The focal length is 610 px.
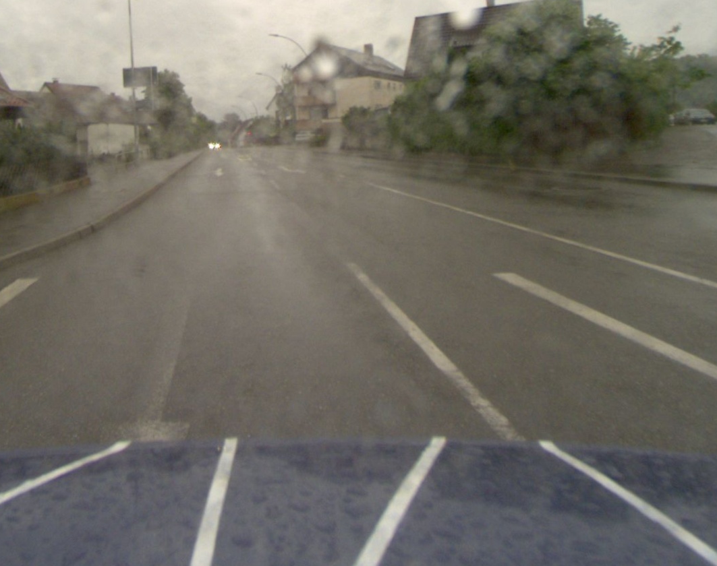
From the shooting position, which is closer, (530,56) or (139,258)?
(139,258)

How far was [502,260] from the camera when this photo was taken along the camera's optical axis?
26.2 feet

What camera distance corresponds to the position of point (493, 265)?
7.71 m

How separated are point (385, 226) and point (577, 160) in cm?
1357

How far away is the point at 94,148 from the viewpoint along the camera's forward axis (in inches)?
1336

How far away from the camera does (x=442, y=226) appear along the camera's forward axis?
10477mm

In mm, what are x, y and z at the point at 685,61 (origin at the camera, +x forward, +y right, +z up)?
(40912, 19935, 13951)

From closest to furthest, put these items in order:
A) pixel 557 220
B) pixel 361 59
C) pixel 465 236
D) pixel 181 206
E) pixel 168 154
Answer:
1. pixel 465 236
2. pixel 557 220
3. pixel 181 206
4. pixel 168 154
5. pixel 361 59

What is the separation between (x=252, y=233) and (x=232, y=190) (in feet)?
22.9

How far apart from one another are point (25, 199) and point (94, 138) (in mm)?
25320

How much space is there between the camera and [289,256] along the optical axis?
8040mm

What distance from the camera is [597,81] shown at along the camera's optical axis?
2068 centimetres

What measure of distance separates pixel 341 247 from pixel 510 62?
15.9 metres

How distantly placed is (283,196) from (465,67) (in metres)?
11.6

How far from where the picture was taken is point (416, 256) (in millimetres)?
8217

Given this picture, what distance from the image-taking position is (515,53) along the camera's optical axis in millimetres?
21097

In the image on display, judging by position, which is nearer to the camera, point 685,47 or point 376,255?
point 376,255

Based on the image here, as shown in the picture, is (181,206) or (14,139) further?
(181,206)

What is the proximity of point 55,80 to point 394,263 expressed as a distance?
230 ft

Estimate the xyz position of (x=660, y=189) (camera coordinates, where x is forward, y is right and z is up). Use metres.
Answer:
(14.67, 6.28, 2.15)

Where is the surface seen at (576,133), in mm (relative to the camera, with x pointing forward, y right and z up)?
(22061, 7148, 5132)

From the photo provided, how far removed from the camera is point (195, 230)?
10.0m

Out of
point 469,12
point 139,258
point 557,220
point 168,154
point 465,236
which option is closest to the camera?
point 139,258
